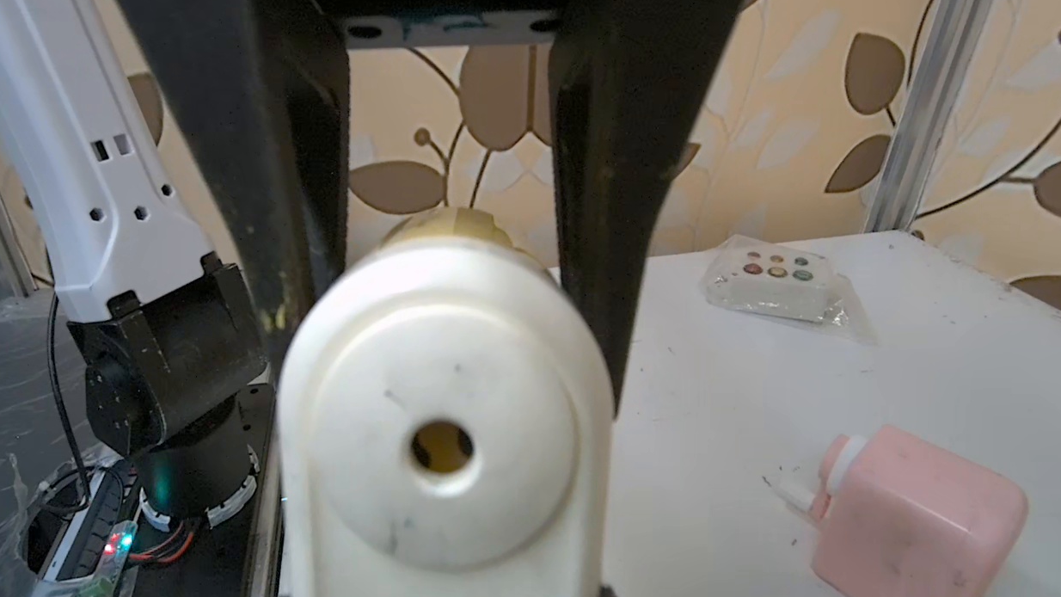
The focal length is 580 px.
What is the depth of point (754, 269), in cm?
55.3
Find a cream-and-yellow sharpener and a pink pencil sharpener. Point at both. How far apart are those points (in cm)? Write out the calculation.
Cream-and-yellow sharpener: at (446, 379), depth ≈ 7.6 cm
Pink pencil sharpener: at (923, 520), depth ≈ 27.1 cm
Difference across the image ≈ 23.9 cm
Depth difference = 27.1 - 7.6 = 19.5 cm
Total distance = sqrt(difference across the image^2 + depth difference^2) = sqrt(23.9^2 + 19.5^2) = 30.8 cm
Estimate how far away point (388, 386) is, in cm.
7.7
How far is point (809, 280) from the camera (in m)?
0.529
